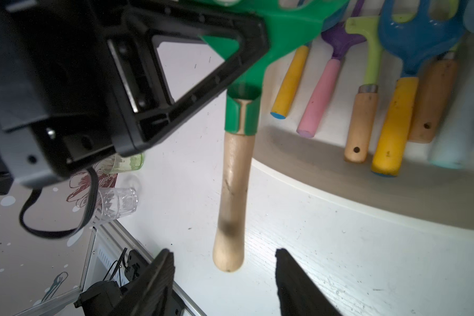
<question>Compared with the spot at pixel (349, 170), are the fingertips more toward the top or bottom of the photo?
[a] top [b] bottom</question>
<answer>b</answer>
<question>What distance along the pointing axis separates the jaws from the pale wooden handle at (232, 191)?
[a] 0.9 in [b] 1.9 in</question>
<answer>a</answer>
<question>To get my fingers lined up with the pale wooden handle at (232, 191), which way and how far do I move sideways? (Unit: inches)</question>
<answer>Right 0.2 in.</answer>
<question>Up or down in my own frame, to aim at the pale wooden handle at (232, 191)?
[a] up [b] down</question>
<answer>a</answer>
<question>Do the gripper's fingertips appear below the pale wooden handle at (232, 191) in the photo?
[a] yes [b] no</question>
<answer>a</answer>
